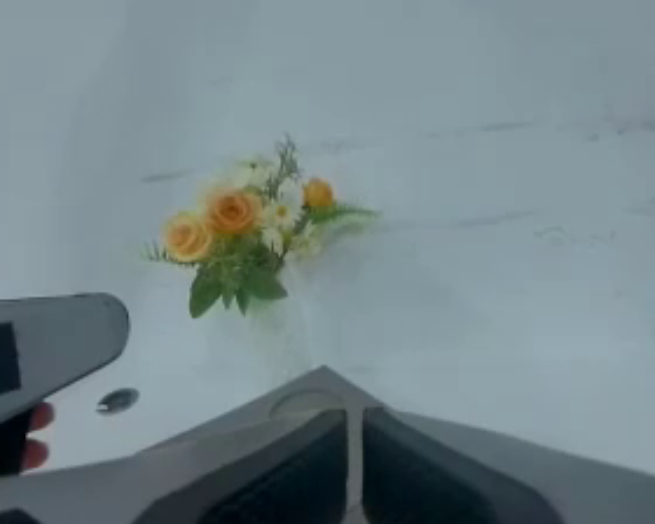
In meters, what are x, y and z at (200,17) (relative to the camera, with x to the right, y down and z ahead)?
(-0.167, -0.308, 0.384)

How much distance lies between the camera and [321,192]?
1.195 feet

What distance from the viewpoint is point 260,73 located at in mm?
390

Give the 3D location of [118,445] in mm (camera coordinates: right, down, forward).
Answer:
(-267, 234, 396)

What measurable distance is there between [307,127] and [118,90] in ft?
0.962

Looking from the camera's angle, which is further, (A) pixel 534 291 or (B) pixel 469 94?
(A) pixel 534 291

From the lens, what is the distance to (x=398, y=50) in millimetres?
348

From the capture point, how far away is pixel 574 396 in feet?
1.147

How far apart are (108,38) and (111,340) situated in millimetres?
513

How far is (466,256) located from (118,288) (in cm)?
53.1

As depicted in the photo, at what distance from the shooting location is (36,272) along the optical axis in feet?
1.925

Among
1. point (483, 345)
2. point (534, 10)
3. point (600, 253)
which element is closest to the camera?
point (534, 10)

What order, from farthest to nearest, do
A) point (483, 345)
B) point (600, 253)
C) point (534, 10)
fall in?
point (483, 345) → point (600, 253) → point (534, 10)

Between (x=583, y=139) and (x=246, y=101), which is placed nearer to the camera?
(x=583, y=139)

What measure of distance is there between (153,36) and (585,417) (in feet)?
2.327

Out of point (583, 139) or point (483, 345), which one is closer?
point (583, 139)

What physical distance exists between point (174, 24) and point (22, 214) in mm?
457

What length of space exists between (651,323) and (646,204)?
0.167 m

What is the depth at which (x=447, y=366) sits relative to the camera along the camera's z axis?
0.454 metres

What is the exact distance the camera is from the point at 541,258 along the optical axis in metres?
0.381

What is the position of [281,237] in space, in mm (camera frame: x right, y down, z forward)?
(-40, -21, 307)

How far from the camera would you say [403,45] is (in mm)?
345

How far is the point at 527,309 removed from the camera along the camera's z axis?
0.404 meters
